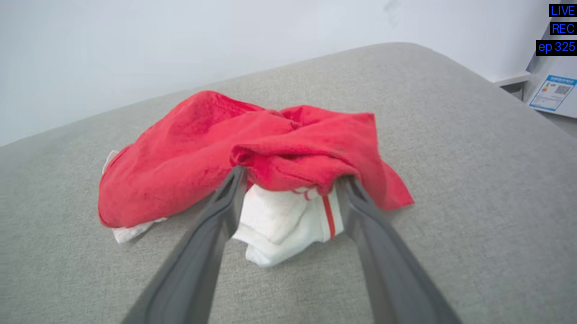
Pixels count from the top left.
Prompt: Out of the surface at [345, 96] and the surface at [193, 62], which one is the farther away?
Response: the surface at [193, 62]

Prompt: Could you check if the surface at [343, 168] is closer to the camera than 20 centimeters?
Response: yes

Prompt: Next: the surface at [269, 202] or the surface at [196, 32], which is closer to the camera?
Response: the surface at [269, 202]

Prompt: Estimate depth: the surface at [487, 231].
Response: approx. 15.7 centimeters

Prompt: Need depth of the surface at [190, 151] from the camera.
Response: approx. 20.7 centimeters

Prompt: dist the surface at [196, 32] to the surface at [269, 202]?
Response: approx. 55.8 centimeters

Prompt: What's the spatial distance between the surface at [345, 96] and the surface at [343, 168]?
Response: approx. 22.7 centimeters

